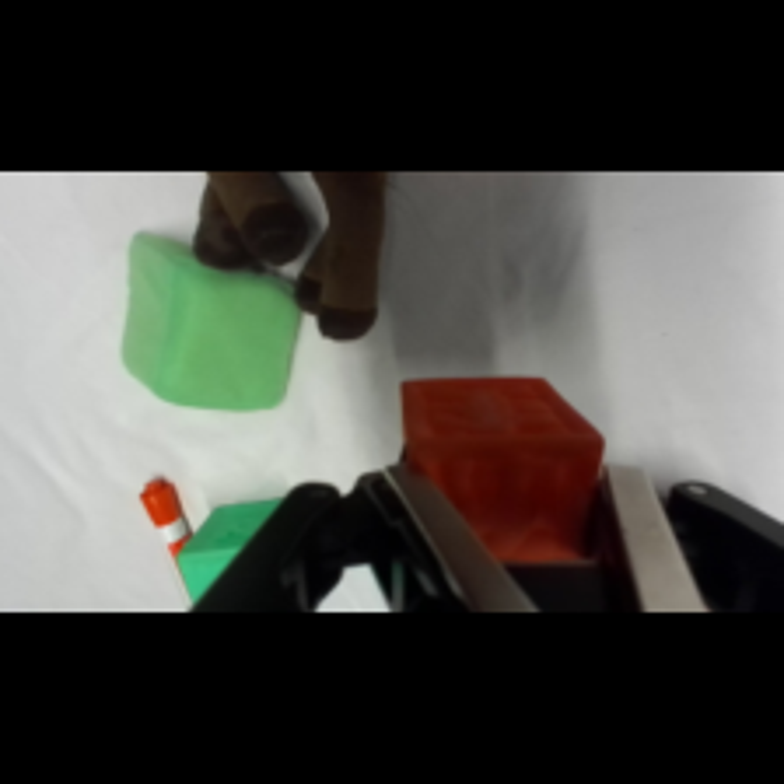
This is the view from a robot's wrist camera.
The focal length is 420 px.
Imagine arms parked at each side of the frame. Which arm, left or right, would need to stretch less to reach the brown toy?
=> left
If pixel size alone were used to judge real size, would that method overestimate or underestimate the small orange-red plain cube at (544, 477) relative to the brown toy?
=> overestimate
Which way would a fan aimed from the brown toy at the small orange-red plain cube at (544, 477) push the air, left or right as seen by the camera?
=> right
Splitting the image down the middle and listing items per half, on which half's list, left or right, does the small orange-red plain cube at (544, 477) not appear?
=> left
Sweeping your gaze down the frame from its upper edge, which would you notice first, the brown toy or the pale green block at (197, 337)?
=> the brown toy
